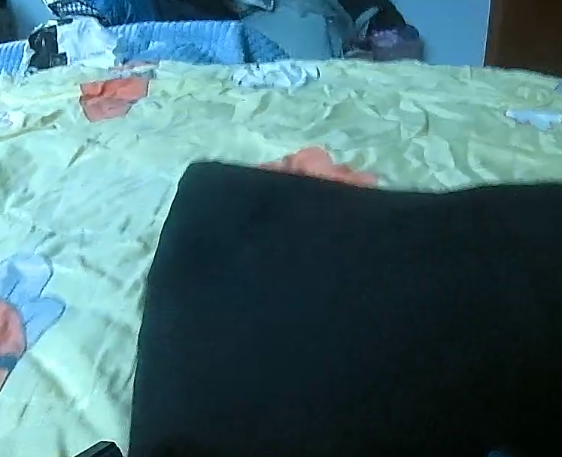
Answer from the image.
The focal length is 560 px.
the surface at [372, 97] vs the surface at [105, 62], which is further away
surface at [105, 62]
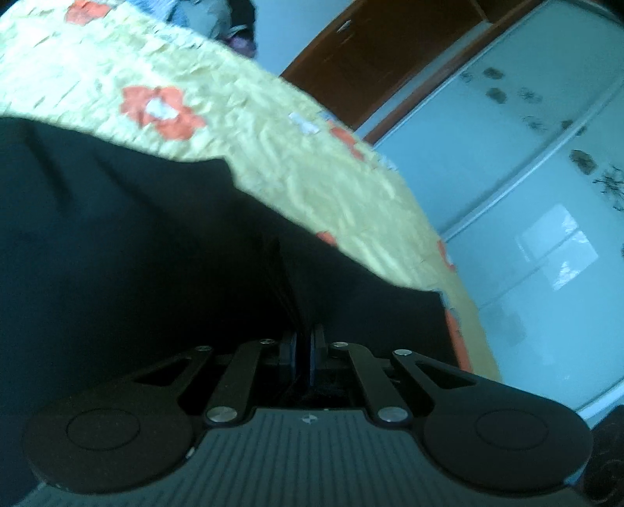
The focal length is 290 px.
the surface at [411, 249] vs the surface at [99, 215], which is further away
surface at [411, 249]
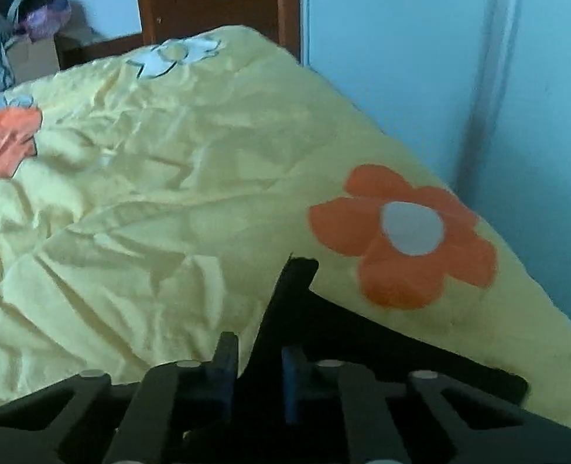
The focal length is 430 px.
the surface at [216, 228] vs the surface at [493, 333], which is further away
surface at [216, 228]
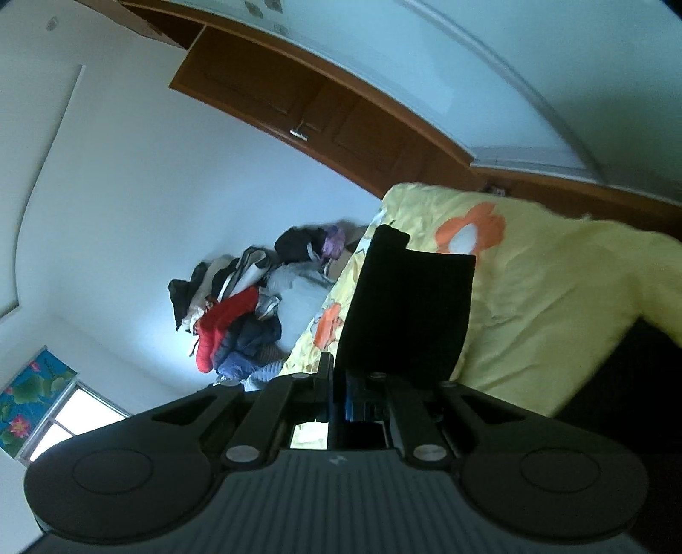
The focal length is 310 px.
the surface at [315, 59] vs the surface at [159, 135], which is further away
surface at [159, 135]
